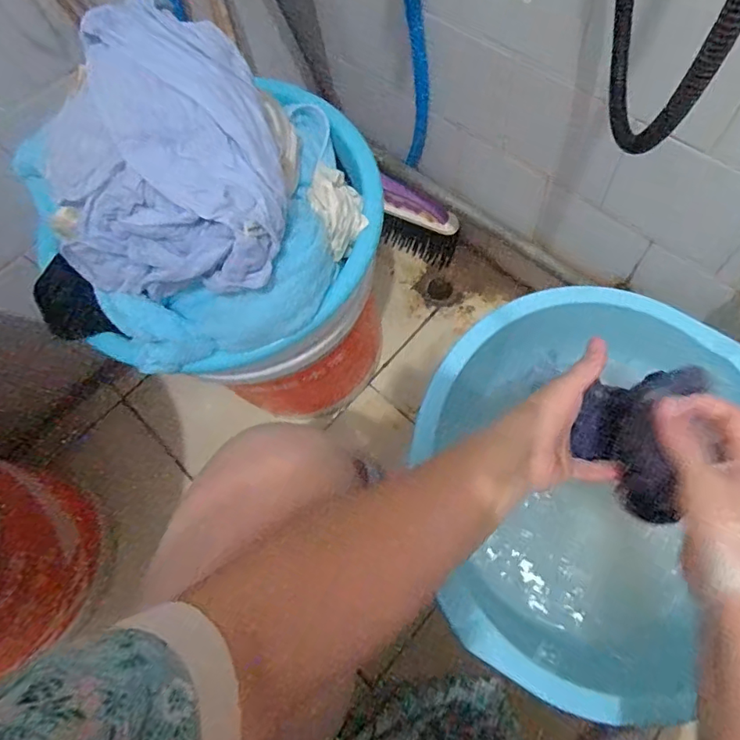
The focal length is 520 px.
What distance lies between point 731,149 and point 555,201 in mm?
257

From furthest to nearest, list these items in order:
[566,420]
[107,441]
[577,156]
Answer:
[107,441] > [577,156] > [566,420]

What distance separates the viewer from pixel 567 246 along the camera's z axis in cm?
70.3

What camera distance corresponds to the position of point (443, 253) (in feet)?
3.069

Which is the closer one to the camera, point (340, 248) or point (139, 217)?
point (139, 217)

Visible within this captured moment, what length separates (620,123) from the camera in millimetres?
379

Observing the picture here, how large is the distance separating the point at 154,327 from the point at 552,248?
0.546 meters

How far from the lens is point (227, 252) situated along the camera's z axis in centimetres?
40.7

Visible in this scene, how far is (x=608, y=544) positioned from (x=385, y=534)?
0.996ft

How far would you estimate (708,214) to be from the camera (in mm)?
496

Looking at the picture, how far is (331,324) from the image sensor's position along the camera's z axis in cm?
58.3

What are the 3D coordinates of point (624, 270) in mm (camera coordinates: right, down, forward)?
(344, -135, 655)

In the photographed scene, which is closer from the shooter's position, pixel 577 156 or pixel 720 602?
pixel 720 602

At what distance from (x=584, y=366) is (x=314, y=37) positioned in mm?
602

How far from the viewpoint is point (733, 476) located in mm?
306

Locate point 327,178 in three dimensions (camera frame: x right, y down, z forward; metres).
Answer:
(-0.039, -0.184, 0.476)

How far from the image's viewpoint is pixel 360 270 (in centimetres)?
51.7

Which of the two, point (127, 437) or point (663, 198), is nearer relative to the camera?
point (663, 198)

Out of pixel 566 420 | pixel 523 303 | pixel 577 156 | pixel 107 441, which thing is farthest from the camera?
pixel 107 441

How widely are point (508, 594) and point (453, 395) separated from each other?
0.683 ft

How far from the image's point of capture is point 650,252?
0.599 m

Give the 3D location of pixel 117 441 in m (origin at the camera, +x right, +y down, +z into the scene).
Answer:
(-0.413, 0.108, 0.932)

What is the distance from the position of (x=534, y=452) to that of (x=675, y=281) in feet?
1.279
